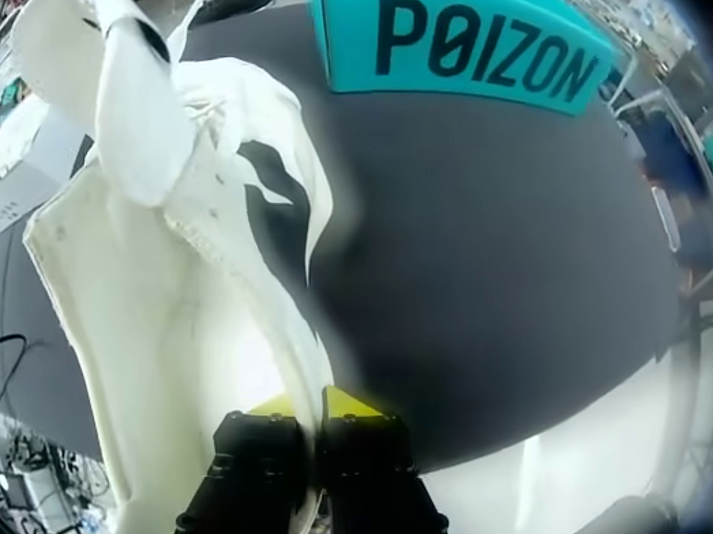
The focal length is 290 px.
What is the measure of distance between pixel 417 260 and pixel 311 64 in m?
0.285

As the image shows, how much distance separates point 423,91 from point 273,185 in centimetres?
21.7

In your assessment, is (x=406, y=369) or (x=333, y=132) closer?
(x=406, y=369)

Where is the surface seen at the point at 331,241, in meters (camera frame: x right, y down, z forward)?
(-0.021, -0.021, 0.244)

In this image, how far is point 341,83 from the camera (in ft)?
0.906

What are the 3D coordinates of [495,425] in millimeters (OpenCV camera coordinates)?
(131, 139, 210)

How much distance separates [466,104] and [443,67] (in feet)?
0.193

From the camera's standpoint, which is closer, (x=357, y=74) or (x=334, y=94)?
(x=357, y=74)

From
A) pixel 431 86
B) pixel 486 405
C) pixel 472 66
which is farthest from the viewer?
pixel 431 86

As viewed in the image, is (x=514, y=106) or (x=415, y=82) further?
(x=514, y=106)

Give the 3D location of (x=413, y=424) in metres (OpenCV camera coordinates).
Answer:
(0.051, 0.128, 0.209)

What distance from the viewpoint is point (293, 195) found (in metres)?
0.245

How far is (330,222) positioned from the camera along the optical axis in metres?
0.248

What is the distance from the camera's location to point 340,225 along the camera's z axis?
0.813 ft

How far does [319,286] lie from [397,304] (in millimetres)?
65

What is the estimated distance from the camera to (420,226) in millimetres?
251

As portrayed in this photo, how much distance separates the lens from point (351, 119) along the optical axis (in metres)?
0.280

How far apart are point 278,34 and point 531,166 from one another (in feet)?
1.318

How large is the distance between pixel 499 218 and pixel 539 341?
12.5 cm

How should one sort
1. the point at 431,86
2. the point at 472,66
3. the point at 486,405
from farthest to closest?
the point at 431,86
the point at 472,66
the point at 486,405

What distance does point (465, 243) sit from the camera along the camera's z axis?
0.250m

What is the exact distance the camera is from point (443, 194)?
0.857 ft

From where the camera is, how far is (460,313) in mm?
234
